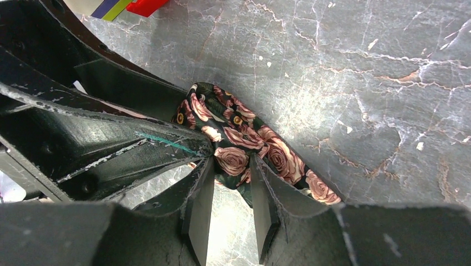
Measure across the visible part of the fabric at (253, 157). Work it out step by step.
Actual span: about 4.5 cm
Opposite edges: (226, 187), (275, 133)
Span in pixels = sqrt((275 - 226)^2 + (187 - 133)^2) = 73 px
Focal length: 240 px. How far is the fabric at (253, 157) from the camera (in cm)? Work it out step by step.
Depth = focal length * actual span / span in pixels = 240 * 4.5 / 73 = 14.8 cm
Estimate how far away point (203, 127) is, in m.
0.139
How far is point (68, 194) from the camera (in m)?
0.125
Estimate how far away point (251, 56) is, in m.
0.155
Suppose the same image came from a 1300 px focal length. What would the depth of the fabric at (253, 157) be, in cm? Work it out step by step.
Depth = focal length * actual span / span in pixels = 1300 * 4.5 / 73 = 80.1 cm
